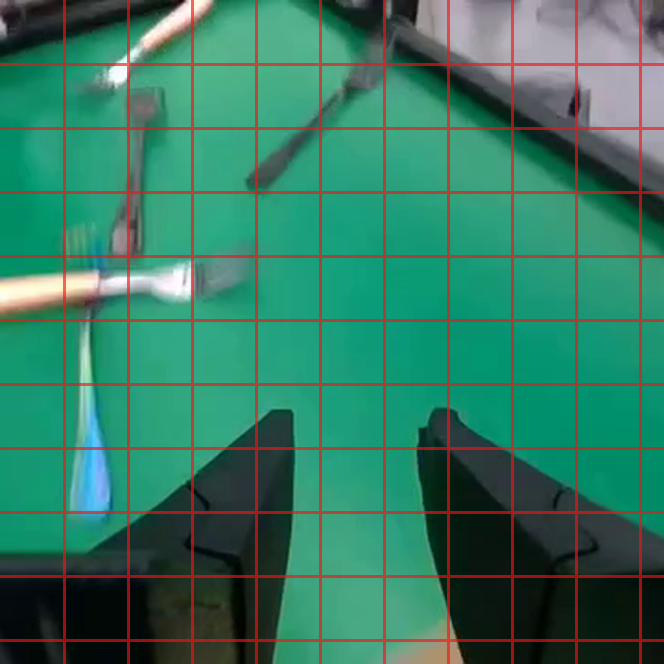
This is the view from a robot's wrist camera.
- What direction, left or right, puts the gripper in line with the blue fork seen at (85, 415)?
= left
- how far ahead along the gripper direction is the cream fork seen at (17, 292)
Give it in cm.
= 22.9
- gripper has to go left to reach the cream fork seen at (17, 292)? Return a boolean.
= true
